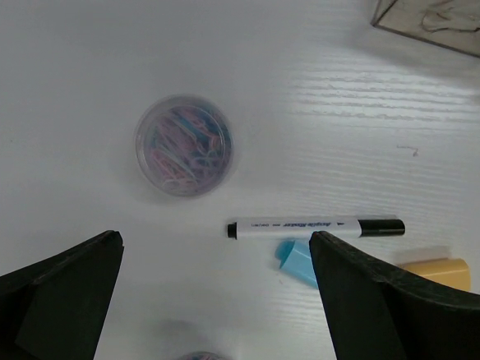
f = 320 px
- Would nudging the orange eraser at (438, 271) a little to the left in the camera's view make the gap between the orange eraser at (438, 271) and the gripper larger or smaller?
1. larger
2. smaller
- 2
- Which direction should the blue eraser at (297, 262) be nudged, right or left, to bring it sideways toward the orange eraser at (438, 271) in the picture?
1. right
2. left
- 1
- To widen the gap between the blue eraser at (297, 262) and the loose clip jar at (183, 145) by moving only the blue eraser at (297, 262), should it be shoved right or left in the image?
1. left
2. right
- 2
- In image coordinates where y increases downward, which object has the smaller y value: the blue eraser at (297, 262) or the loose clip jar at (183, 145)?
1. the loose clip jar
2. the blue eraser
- 1
